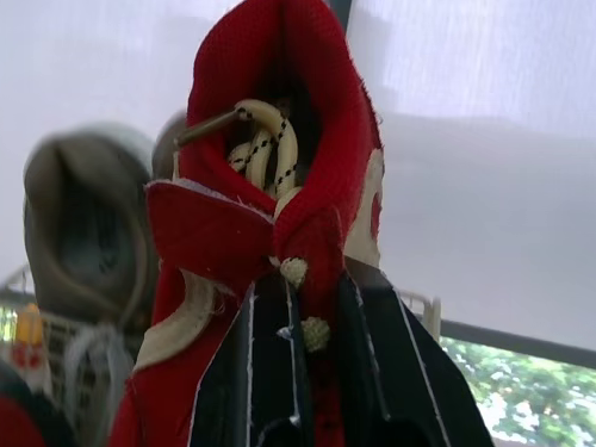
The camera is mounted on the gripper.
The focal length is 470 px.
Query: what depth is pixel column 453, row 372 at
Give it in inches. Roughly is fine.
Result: Approx. 3 in
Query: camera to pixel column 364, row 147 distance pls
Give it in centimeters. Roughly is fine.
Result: Approx. 10 cm
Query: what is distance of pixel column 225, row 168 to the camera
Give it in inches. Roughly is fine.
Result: Approx. 4 in
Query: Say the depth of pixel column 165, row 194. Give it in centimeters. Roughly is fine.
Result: Approx. 10 cm
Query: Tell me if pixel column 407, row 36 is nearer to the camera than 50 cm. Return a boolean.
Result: False
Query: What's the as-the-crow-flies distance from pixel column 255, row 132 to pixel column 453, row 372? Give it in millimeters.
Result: Approx. 70 mm
